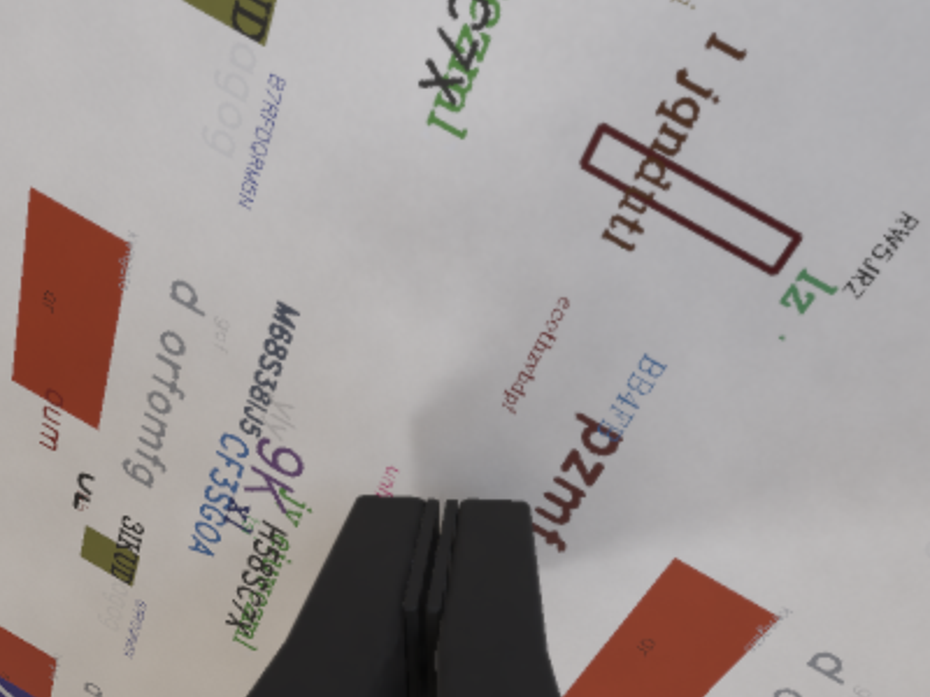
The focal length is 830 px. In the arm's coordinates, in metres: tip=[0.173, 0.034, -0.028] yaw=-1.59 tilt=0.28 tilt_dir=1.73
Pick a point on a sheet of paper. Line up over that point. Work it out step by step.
Sheet of paper: at (605, 279)
Going straight down, the gripper lands at: (474, 511)
Error right in the image ≈ 0.015 m
Error up in the image ≈ 0.037 m
Image right, in the arm's axes = (cos(yaw), sin(yaw)) = (cos(-1.59), sin(-1.59)) = (-0.019, -1.000)
Image up, in the arm's axes = (-sin(yaw), cos(yaw)) = (1.000, -0.019)
Move = error right * image right + error up * image up = 0.015 * (-0.019, -1.000) + 0.037 * (1.000, -0.019) = (0.037, -0.016) m
Target = tip + move = (0.173, 0.034) + (0.037, -0.016) = (0.210, 0.018) m
Length of the move = sqrt(0.037^2 + (-0.016)^2) = 0.040 m
Lined up before the move (within 0.02 m)? 0.040 >= 0.02, so no
